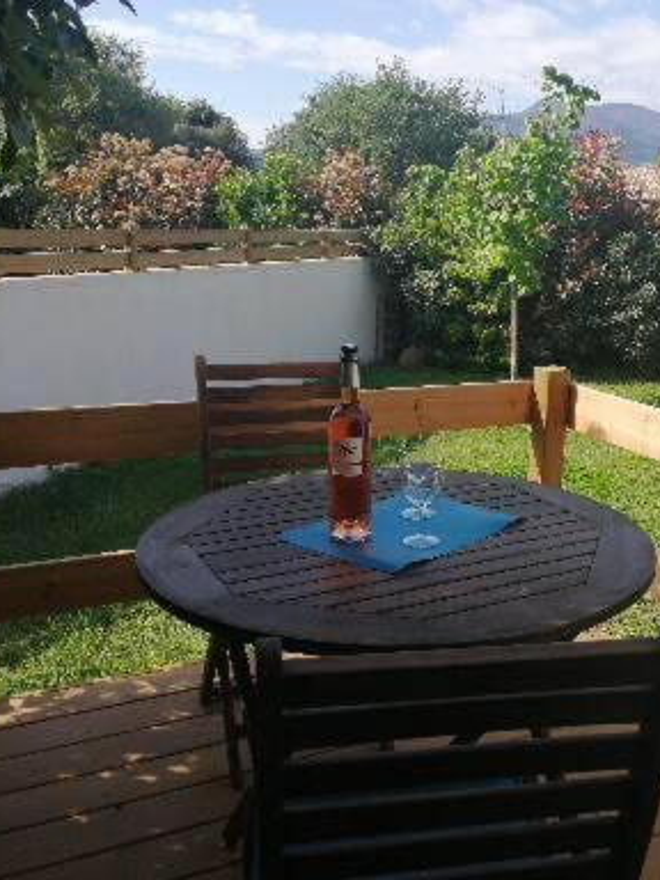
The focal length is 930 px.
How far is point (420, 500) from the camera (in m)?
2.281
